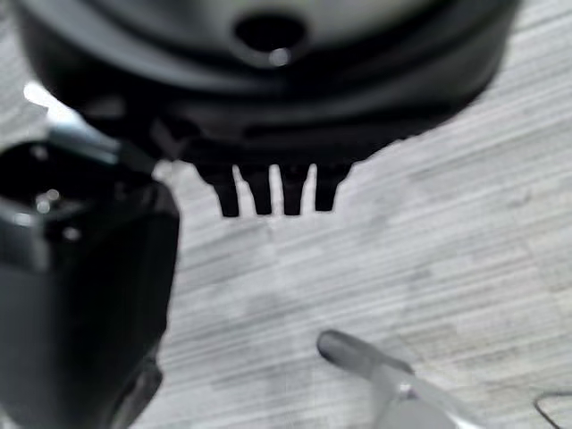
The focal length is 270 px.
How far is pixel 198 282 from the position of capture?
0.68 metres

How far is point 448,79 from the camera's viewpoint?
55 millimetres

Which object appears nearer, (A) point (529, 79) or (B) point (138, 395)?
(B) point (138, 395)

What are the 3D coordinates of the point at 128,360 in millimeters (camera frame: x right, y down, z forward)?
(-40, 35, 70)

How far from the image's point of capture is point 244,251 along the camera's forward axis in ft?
2.18

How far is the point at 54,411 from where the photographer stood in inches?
2.59

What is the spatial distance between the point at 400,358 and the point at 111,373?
594 millimetres

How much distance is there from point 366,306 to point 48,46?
0.60m

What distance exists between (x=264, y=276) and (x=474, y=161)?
516 millimetres

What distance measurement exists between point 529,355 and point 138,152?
0.69m

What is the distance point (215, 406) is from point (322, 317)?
0.32 m

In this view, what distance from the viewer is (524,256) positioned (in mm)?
521

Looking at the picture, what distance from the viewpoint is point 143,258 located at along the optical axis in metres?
0.07

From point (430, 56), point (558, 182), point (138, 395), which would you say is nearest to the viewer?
point (430, 56)

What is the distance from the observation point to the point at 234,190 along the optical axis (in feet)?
0.41

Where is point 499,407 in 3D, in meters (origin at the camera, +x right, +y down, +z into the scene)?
(0.389, 0.335, 0.491)

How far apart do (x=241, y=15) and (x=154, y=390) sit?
0.11 m

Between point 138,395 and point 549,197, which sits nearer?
point 138,395

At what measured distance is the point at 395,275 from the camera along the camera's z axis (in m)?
0.57

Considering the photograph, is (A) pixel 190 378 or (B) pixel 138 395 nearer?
(B) pixel 138 395

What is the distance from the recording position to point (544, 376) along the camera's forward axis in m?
0.48

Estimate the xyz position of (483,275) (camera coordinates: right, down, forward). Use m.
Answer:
(0.385, 0.101, 0.530)

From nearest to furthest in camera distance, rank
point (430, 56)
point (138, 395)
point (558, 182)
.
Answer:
point (430, 56) < point (138, 395) < point (558, 182)
